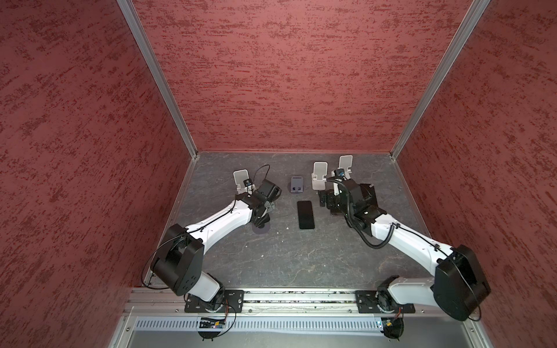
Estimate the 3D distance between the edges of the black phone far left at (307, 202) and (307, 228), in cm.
12.6
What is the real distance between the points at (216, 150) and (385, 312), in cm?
111.3
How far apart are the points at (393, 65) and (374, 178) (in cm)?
54.3
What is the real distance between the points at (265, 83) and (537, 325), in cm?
117.1
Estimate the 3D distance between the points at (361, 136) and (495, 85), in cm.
56.3
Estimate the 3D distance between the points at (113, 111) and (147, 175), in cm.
27.4
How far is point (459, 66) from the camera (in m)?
0.817
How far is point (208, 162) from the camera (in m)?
1.185
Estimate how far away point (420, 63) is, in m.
0.877
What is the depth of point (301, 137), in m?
1.180
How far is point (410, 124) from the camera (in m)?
1.084
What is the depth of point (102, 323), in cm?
64.9
